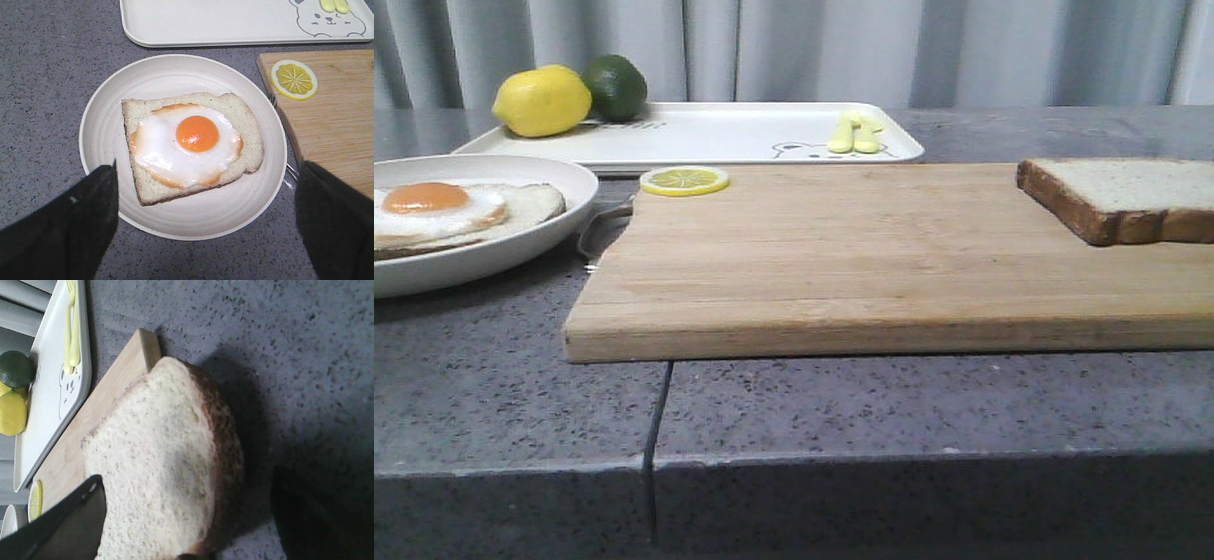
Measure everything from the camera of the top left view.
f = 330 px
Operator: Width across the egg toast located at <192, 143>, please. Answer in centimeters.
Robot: 13 centimeters.
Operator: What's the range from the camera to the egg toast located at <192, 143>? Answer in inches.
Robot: 12 inches.
